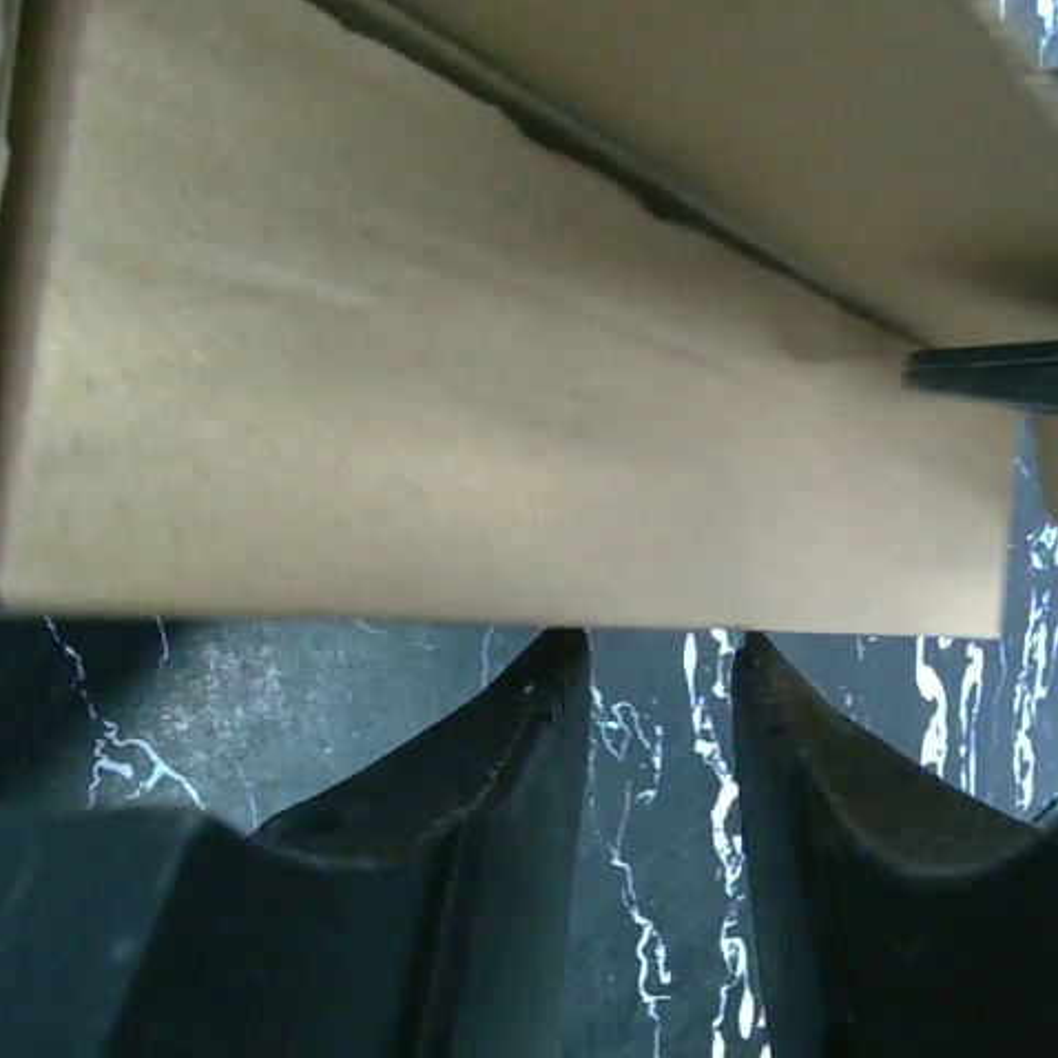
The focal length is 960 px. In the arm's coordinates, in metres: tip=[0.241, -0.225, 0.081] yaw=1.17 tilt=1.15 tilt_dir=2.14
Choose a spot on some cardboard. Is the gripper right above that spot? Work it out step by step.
Cardboard: pixel (319, 366)
Going straight down, the gripper lands at: (395, 618)
Error right in the picture ≈ -0.072 m
Error up in the picture ≈ 0.034 m
Picture right, in the arm's axes = (cos(yaw), sin(yaw)) = (cos(1.17), sin(1.17)) = (0.390, 0.921)
Picture up, in the arm's axes = (-sin(yaw), cos(yaw)) = (-0.921, 0.390)
Move = error right × picture right + error up × picture up = -0.072 × (0.390, 0.921) + 0.034 × (-0.921, 0.390) = (-0.059, -0.053) m
Goal = tip + move = (0.241, -0.225) + (-0.059, -0.053) = (0.182, -0.278) m
Length of the move = √((-0.059)² + (-0.053)²) = 0.079 m
Lined up (within 0.02 m)? 0.079 ≥ 0.02, so no
